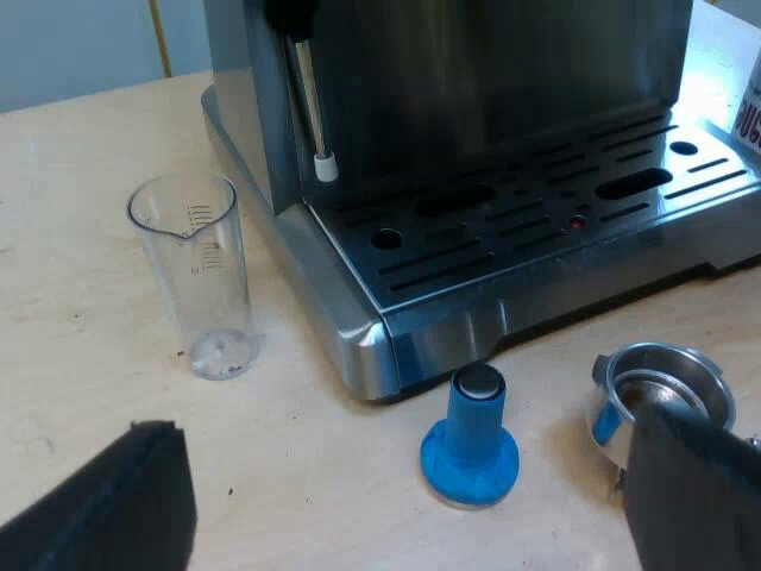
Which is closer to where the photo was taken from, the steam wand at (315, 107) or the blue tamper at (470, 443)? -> The blue tamper
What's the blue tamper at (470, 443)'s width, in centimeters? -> 4.5 cm
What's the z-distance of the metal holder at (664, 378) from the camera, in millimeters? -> 357 mm
